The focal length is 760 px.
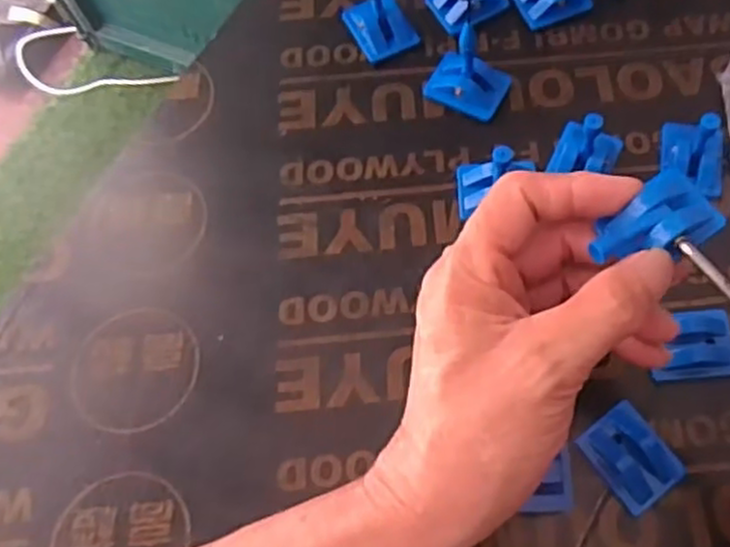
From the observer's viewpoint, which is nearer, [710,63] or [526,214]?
[526,214]

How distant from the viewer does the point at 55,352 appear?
0.42 meters

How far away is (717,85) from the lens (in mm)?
428

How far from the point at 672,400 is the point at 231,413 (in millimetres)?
218

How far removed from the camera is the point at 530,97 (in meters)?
0.44

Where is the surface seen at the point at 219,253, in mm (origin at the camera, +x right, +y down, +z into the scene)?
(-76, -12, 423)

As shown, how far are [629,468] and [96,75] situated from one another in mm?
1410

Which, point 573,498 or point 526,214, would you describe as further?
point 573,498

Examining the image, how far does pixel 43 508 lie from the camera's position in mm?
385

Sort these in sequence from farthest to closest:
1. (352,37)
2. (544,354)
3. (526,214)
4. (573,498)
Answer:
(352,37) → (573,498) → (526,214) → (544,354)

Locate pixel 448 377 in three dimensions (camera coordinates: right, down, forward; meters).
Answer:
(0.031, 0.037, 0.280)

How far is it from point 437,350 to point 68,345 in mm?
219

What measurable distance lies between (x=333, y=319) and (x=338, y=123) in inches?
4.75

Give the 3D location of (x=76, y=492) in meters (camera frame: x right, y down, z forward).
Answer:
(-0.131, 0.100, 0.385)

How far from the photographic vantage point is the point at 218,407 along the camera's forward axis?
15.52 inches

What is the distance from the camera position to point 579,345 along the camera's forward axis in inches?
10.69

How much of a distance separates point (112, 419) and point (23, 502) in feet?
0.17

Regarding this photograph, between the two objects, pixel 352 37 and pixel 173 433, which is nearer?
pixel 173 433

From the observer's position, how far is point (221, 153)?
449mm

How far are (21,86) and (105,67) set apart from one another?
0.16 m

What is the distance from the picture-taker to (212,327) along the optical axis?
409mm

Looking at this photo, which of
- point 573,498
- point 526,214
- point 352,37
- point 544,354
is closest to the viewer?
point 544,354

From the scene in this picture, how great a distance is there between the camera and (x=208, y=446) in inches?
15.26
